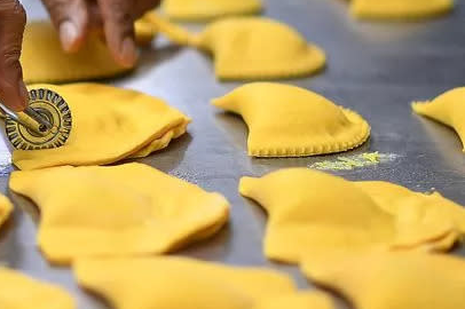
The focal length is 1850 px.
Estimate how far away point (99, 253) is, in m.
0.89
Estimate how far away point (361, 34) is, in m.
1.27
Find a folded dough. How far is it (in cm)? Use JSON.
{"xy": [347, 215], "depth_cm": 91.1}
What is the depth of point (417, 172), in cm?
100.3
